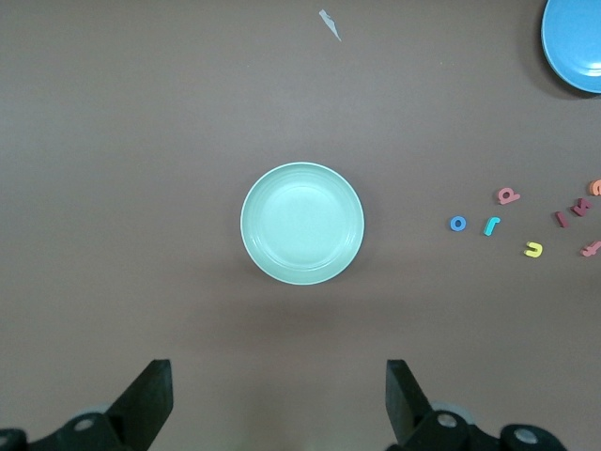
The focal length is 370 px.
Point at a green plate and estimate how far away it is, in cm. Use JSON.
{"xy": [301, 218], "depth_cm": 60.0}
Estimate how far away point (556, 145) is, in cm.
57.6
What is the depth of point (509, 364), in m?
0.633
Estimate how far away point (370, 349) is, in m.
0.636
